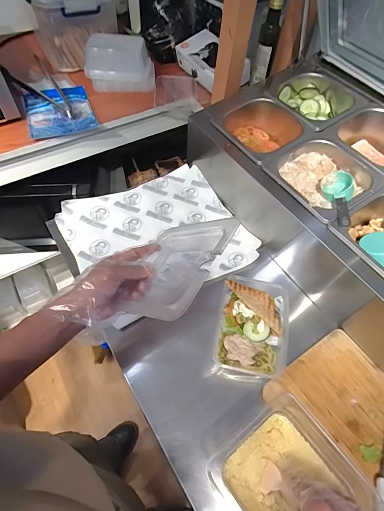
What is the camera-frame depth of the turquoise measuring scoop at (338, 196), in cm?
55.2
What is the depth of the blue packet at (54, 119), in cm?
77.9
